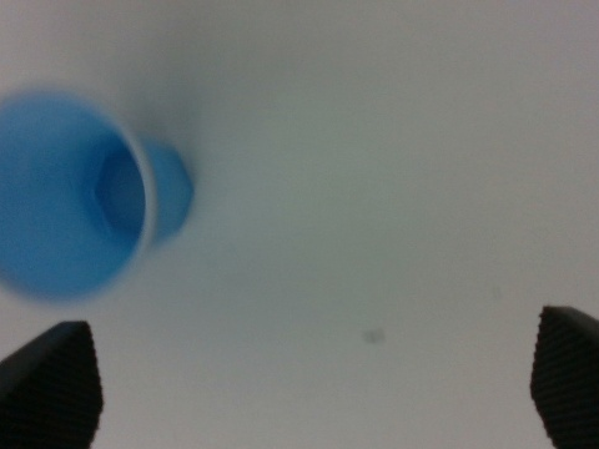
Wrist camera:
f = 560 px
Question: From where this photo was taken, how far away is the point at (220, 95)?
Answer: 0.255 metres

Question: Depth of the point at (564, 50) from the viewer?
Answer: 0.236 metres

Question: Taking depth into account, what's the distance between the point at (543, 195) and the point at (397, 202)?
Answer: 0.060 metres

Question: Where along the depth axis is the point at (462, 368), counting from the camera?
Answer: 0.251 metres

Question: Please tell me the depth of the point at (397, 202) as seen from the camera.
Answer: 0.250 metres

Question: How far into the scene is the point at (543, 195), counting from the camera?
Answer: 0.241 metres

